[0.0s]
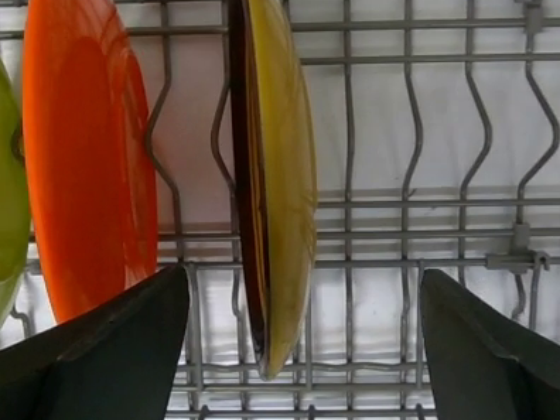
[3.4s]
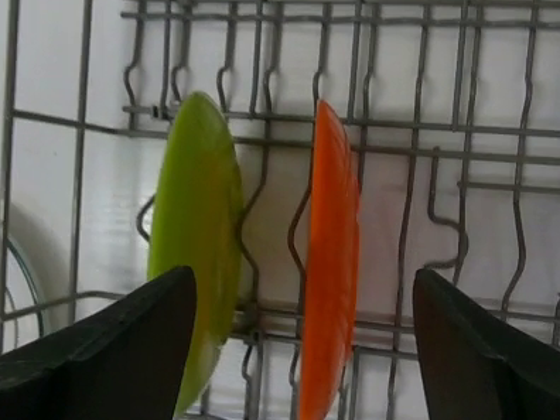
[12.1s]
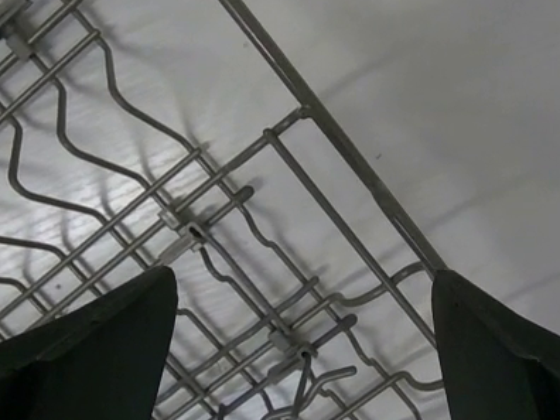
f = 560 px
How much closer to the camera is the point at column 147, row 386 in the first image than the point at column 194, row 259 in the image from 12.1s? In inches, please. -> 6.8 in
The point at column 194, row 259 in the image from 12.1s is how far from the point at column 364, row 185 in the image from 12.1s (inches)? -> 3.7 in
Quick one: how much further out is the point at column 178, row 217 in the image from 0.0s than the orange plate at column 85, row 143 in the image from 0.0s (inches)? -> 5.0 in
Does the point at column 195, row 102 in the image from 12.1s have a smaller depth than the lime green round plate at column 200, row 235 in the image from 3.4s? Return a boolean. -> False
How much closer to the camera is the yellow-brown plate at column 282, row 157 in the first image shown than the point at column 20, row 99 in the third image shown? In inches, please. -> 4.9 in
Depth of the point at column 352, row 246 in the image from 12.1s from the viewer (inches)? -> 11.3 in
